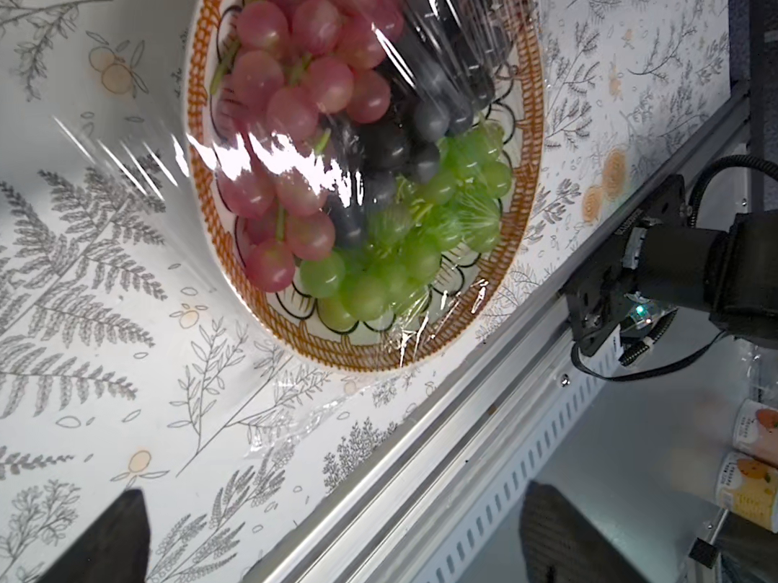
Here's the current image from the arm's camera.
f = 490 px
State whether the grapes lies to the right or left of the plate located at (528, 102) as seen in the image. left
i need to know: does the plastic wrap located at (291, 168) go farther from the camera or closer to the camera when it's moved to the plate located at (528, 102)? farther
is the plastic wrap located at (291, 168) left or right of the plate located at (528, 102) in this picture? left
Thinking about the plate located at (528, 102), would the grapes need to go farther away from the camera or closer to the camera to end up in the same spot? farther
